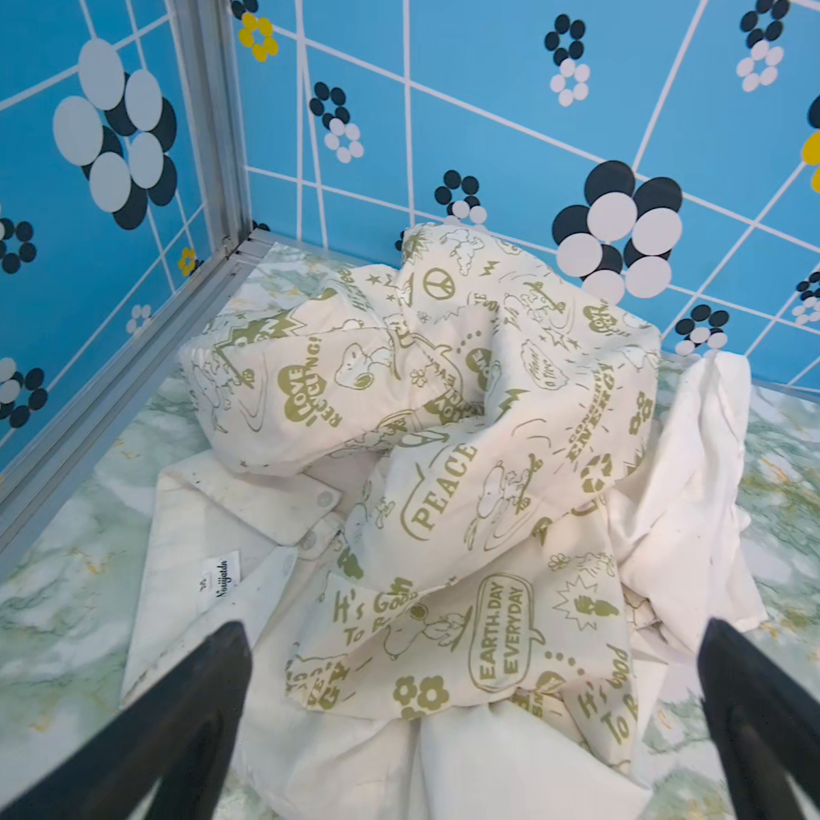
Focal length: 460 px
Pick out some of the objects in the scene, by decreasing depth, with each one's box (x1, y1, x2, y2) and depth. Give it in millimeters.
- white cloth: [606, 353, 767, 654], 360 mm
- white cloth: [180, 226, 660, 771], 263 mm
- white cloth: [124, 453, 651, 820], 240 mm

